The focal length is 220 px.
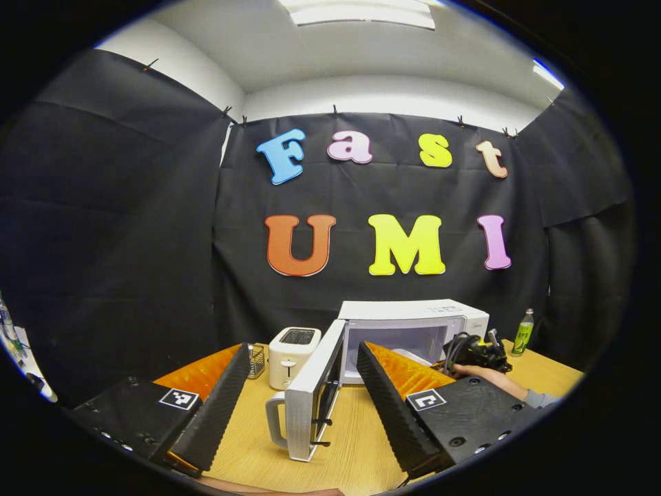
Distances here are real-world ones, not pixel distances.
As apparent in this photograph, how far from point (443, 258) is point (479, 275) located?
0.20 meters

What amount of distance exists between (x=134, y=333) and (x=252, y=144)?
113.3cm

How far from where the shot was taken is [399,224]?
899mm

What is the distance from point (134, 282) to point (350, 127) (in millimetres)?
1246

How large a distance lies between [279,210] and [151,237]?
1.821 ft

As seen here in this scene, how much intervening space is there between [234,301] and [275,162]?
0.77 m

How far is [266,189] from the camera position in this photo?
37.65 inches

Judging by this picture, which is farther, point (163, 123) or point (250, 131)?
point (250, 131)

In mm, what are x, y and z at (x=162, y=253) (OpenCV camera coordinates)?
(-611, 19, 636)

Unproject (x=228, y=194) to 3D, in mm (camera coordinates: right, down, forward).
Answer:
(-484, -294, 944)

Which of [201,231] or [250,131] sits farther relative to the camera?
[250,131]

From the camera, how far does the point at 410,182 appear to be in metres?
0.92

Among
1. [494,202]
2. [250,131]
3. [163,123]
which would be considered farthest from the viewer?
[250,131]

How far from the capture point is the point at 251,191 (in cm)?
95.7

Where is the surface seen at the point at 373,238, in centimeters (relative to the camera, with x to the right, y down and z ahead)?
(17.8, -4.3, 89.5)

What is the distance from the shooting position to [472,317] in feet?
1.37

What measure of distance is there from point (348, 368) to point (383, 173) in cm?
88.6

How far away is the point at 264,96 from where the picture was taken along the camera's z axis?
4.276 ft

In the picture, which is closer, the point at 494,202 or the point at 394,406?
the point at 394,406

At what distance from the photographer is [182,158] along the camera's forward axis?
0.71 meters

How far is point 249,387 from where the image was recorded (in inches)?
17.11

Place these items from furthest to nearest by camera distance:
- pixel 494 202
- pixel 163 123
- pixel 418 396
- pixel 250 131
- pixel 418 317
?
pixel 250 131 > pixel 494 202 > pixel 163 123 > pixel 418 317 > pixel 418 396

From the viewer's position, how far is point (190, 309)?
28.50 inches
